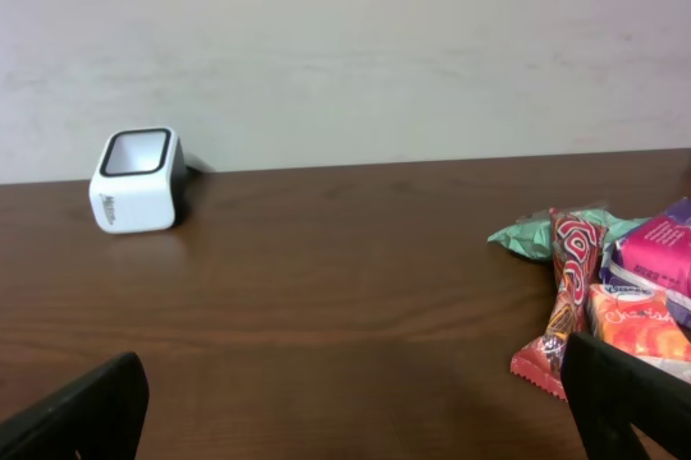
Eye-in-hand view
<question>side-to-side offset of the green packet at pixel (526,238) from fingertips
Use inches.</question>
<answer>Right 6.7 inches.</answer>
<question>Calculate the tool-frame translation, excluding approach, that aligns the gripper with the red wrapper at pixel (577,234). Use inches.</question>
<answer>Right 7.6 inches and down 2.9 inches.</answer>
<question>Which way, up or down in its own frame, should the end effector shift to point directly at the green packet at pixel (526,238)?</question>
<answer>Down.</answer>
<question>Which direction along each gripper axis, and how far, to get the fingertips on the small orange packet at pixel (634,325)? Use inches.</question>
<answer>Right 8.0 inches, down 4.3 inches and forward 6.4 inches.</answer>
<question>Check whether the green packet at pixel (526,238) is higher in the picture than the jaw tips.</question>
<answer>Yes.</answer>
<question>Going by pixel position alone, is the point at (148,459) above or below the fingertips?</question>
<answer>Below.</answer>
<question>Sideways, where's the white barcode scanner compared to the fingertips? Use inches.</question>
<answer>Left 8.5 inches.</answer>
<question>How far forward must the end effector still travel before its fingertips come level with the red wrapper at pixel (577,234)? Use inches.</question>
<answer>9.4 inches.</answer>
